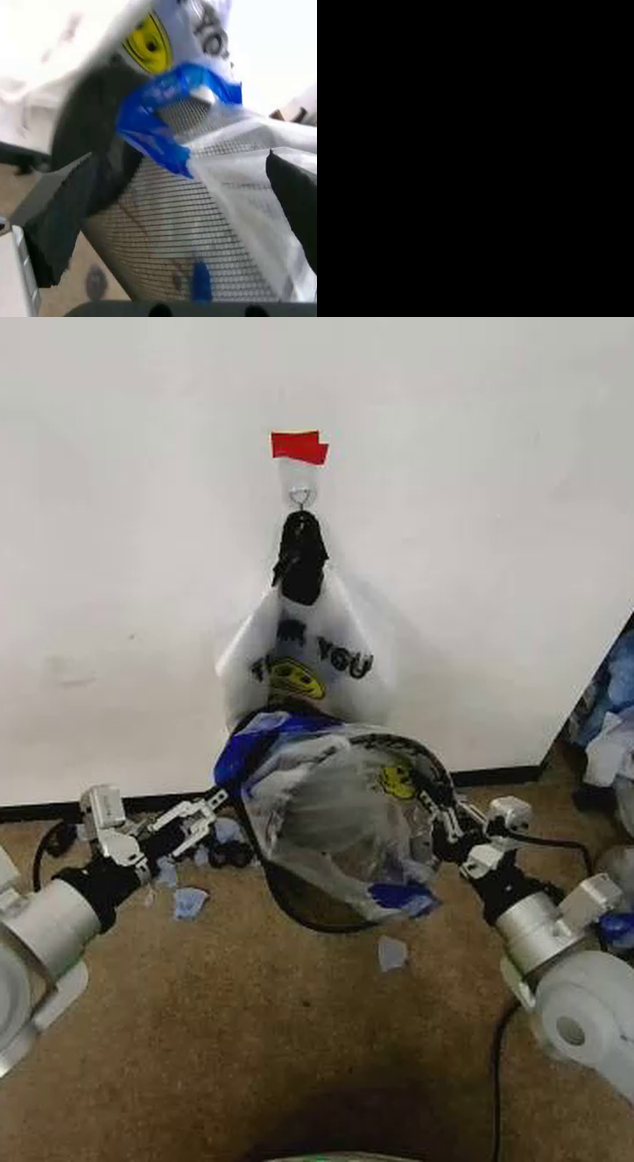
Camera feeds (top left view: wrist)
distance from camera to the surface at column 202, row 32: 33.1 cm
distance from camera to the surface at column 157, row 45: 35.0 cm
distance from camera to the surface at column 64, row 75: 32.4 cm
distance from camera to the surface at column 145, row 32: 34.2 cm
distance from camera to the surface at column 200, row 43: 33.9 cm
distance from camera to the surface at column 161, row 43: 34.8 cm
